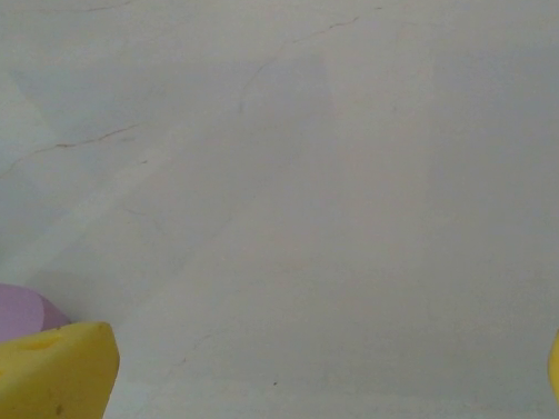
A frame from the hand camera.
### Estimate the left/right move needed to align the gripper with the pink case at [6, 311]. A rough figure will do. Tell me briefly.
It comes to 12 cm left.

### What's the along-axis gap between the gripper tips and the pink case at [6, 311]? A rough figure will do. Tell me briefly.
Estimated 5 cm.

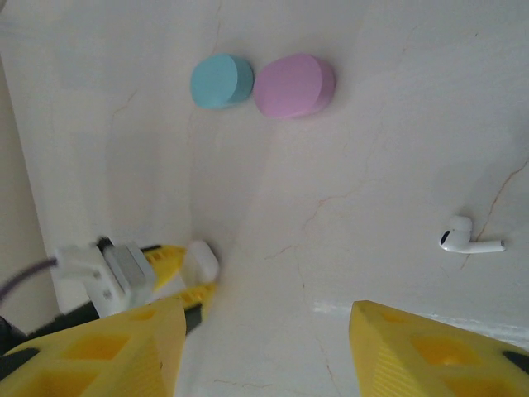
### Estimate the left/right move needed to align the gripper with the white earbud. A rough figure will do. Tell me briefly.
It comes to 12 cm right.

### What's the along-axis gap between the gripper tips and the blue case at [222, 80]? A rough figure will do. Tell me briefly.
Estimated 21 cm.

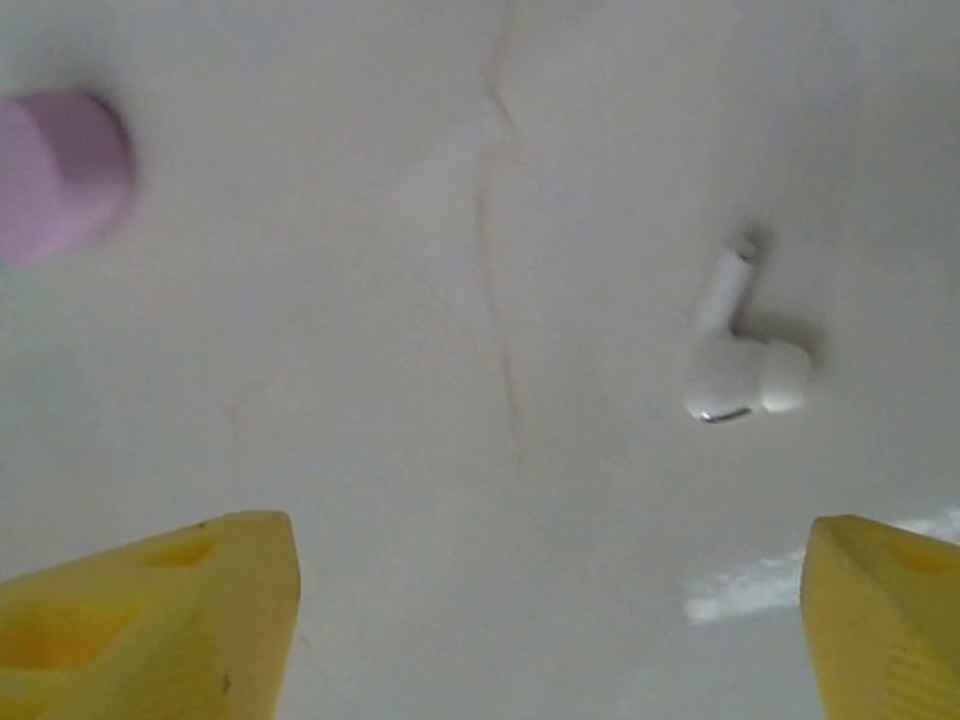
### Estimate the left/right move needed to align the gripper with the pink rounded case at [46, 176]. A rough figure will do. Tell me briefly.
It comes to 13 cm left.

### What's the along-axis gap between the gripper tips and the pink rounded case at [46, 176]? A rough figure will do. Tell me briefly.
Estimated 13 cm.

